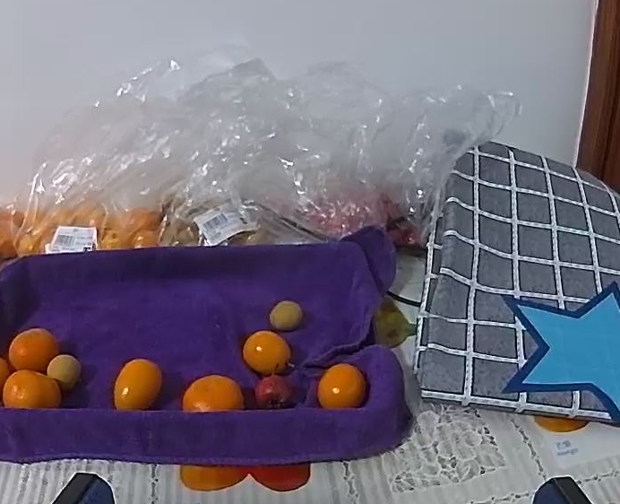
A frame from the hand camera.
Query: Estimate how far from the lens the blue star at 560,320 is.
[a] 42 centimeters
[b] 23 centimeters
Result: [a] 42 centimeters
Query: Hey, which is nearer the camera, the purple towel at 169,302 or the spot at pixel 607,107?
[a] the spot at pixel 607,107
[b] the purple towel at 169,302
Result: [b] the purple towel at 169,302
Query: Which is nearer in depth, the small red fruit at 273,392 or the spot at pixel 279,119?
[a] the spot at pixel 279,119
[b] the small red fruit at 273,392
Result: [b] the small red fruit at 273,392
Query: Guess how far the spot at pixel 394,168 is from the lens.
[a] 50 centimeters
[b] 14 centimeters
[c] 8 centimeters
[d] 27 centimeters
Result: [a] 50 centimeters
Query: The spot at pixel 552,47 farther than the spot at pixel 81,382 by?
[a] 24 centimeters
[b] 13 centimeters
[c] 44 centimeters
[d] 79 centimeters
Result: [a] 24 centimeters
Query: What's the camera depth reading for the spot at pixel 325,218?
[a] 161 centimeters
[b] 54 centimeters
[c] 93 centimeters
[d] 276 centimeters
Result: [b] 54 centimeters
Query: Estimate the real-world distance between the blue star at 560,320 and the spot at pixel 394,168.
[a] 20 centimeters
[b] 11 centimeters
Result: [a] 20 centimeters
